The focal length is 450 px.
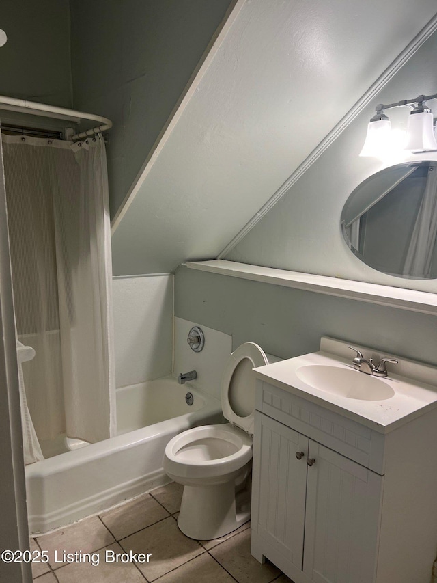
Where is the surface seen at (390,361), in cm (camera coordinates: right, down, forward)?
(67, 27, 173)

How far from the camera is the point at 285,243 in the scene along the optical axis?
2.43 m

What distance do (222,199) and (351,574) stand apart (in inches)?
67.0

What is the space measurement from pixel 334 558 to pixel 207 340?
145 cm

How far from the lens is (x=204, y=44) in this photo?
1564 millimetres

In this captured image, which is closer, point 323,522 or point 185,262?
point 323,522

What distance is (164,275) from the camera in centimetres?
293

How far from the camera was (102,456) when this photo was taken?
213 centimetres

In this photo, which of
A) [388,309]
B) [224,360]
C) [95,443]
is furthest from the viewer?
[224,360]

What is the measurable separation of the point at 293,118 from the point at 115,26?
0.91m

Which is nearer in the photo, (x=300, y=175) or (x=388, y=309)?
(x=388, y=309)

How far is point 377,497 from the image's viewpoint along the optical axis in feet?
4.51

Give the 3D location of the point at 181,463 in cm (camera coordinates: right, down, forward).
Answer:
(-16, 72, 188)

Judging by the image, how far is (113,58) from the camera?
207 centimetres

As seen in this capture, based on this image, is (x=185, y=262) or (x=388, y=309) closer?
(x=388, y=309)

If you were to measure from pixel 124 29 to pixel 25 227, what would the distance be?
1042mm

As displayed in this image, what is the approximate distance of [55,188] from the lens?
2.26 metres

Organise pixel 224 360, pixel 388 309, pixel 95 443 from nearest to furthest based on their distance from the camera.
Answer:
pixel 388 309, pixel 95 443, pixel 224 360

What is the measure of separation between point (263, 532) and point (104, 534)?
0.73 metres

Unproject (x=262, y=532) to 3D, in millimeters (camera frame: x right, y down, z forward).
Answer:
(179, 979, 1809)

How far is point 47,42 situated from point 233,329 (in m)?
1.82

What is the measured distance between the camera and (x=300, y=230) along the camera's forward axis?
2344mm

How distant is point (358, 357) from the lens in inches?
72.2
